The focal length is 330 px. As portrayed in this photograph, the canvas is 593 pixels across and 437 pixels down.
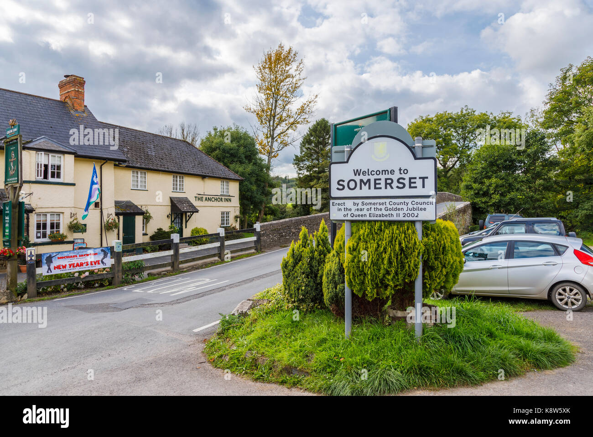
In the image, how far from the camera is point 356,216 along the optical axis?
14.7ft

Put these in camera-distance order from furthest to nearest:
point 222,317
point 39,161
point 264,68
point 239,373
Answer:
point 264,68 → point 39,161 → point 222,317 → point 239,373

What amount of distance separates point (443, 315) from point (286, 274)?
2.56 meters

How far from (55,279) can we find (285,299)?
9.24m

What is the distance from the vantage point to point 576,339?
490 centimetres

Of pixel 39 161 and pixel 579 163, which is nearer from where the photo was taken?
pixel 39 161

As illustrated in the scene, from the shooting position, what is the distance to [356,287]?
4.37 metres

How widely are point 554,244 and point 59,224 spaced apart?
19.3 metres

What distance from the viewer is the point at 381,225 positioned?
14.2 feet

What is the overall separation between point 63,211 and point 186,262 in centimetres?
707

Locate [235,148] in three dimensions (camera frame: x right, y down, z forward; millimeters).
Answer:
(-5738, -6570, 30812)

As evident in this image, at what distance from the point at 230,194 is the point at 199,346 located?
23.6 meters

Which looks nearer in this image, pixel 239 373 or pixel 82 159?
pixel 239 373

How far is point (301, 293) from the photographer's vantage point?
18.3 ft

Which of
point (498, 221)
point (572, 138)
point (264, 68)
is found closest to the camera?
point (498, 221)

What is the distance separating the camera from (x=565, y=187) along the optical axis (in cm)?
2452

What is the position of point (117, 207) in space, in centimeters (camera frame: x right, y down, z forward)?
(-1049, -67, 1936)

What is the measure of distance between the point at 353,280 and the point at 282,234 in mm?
16105

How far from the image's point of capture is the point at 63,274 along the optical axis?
1119 centimetres

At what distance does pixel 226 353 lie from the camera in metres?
4.79

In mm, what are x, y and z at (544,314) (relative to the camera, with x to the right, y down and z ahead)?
(4645, 1803, 6172)

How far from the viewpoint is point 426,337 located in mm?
4137

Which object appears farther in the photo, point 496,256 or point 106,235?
point 106,235
